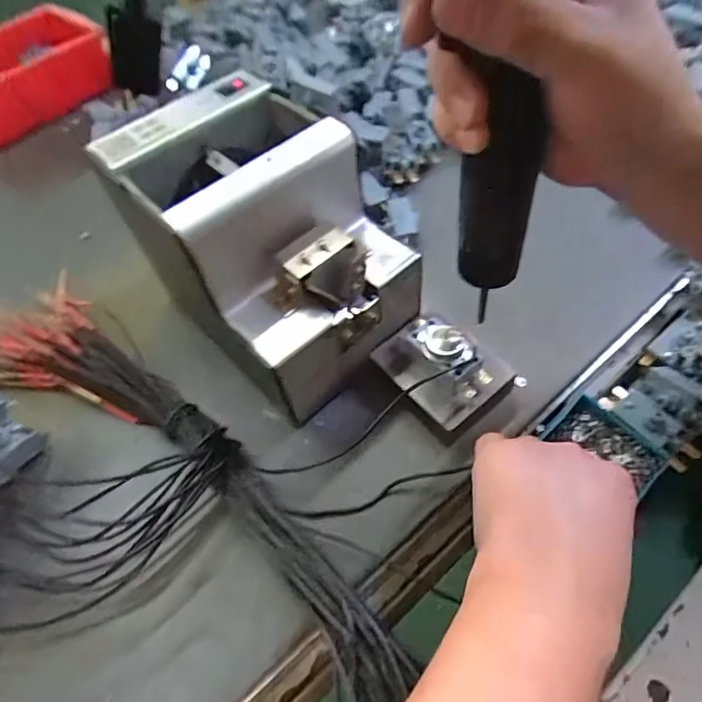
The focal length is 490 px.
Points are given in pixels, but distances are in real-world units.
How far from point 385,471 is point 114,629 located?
0.608 ft

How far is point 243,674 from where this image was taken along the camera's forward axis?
0.272m

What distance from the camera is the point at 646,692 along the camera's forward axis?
273 mm

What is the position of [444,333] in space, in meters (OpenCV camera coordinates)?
(0.060, -0.011, 0.317)

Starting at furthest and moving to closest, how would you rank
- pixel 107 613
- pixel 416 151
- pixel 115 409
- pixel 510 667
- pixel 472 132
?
pixel 416 151 → pixel 115 409 → pixel 107 613 → pixel 472 132 → pixel 510 667

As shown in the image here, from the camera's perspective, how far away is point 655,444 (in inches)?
12.98

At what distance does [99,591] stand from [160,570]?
3.7 cm

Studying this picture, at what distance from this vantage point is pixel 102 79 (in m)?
0.542

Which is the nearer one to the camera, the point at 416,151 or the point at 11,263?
the point at 416,151

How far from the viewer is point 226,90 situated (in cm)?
32.8

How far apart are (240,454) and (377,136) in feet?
0.993

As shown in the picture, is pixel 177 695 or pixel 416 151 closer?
pixel 177 695

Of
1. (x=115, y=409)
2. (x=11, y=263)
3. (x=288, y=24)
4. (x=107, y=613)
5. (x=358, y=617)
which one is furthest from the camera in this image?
(x=288, y=24)

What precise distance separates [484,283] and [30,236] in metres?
0.520

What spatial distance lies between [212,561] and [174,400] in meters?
0.110

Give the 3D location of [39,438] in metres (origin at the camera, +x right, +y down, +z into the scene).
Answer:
(-0.219, 0.061, 0.344)

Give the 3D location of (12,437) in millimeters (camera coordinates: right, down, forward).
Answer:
(-234, 60, 339)

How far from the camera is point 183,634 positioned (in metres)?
0.283

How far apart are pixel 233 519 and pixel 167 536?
0.044 metres

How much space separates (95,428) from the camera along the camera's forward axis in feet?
1.193

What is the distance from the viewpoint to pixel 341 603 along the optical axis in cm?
26.0

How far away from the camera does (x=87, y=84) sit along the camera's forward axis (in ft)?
1.807

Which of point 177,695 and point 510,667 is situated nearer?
point 510,667
